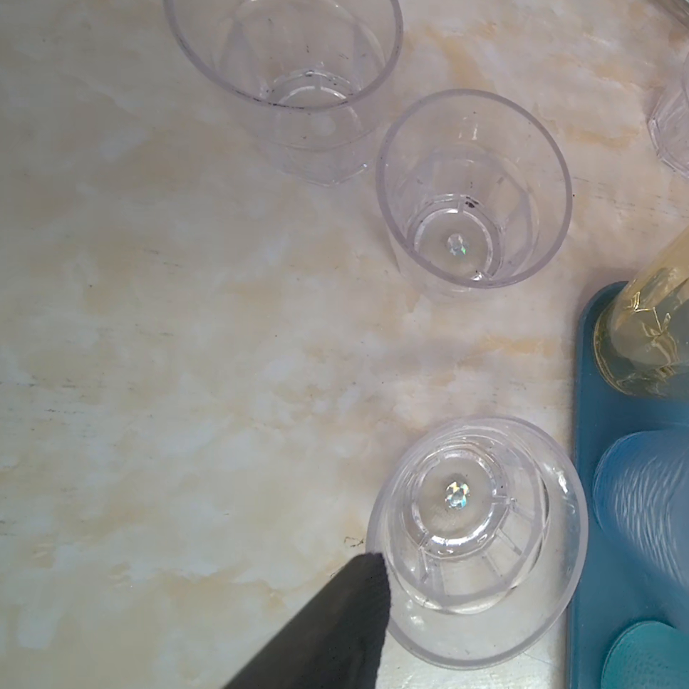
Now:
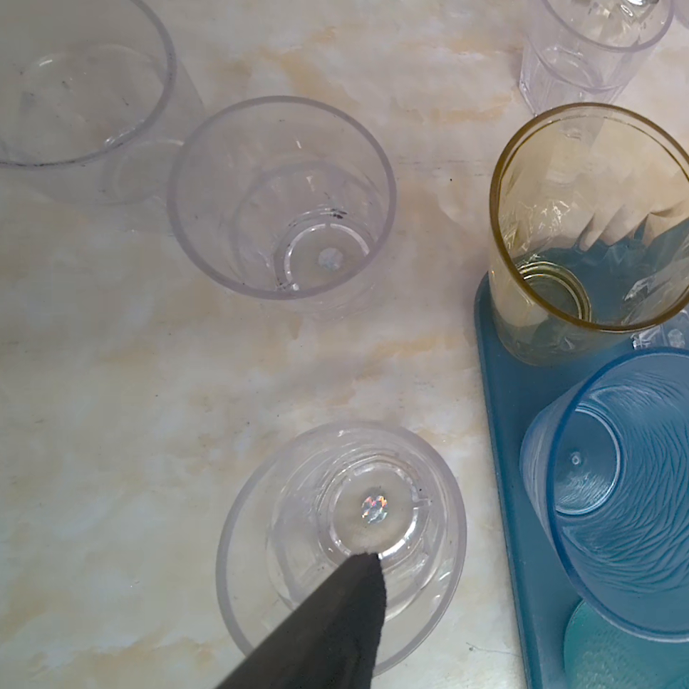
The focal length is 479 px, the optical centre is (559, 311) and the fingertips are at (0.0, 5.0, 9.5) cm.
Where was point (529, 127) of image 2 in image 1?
out of view
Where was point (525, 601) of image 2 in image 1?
[577, 617]
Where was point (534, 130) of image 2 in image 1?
out of view
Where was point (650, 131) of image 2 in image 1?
out of view
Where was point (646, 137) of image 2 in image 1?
out of view
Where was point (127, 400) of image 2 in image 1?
[248, 333]
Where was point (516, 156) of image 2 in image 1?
out of view
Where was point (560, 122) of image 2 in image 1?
out of view
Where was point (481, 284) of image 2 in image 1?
[592, 304]
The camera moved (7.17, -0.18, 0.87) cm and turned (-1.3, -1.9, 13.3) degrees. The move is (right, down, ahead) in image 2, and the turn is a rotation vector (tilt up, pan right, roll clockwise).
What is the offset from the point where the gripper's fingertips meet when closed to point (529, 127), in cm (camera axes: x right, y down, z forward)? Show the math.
Same point in image 1: out of view, so can't triangulate
Depth ≈ 16.8 cm
Right of the camera ≈ -1.1 cm
Down from the camera ≈ -6.1 cm
From the fingertips = (right, down, depth) − fingertips = (-1.1, -6.1, 16.8) − (0.0, 5.0, 9.5) = (-1.1, -11.1, 7.3) cm
Would closing now pinch that exact spot? no
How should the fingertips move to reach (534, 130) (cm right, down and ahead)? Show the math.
Same point in image 1: out of view, so can't triangulate
Depth ≈ 16.9 cm
Right of the camera ≈ -0.9 cm
Down from the camera ≈ -6.0 cm
From the fingertips = (right, down, depth) − fingertips = (-0.9, -6.0, 16.9) − (0.0, 5.0, 9.5) = (-0.9, -11.0, 7.4) cm
Would closing now pinch that exact spot? no
